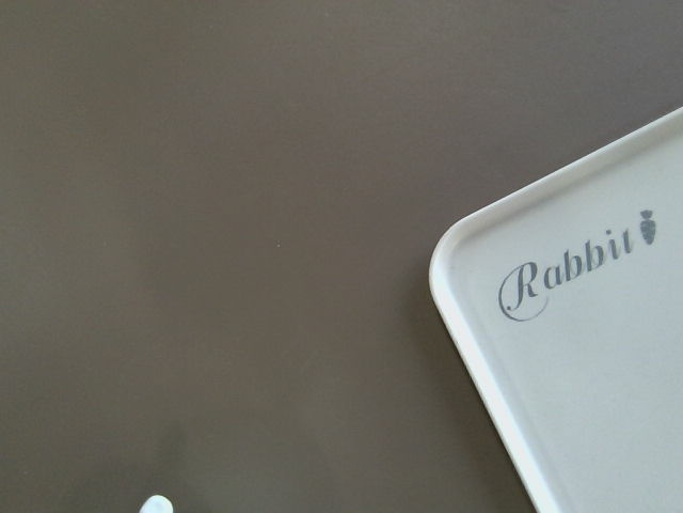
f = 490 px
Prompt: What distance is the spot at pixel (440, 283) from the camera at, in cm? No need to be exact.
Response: Roughly 27 cm.

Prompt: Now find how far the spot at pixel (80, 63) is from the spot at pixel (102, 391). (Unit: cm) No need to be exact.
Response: Roughly 23 cm.

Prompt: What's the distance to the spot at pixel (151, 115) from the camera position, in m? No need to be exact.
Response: Roughly 0.34 m.

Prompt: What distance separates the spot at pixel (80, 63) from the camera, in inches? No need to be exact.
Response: Roughly 14 in.

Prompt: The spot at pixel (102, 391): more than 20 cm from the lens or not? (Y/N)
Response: Y.

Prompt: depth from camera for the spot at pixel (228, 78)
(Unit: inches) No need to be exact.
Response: Roughly 13 in.

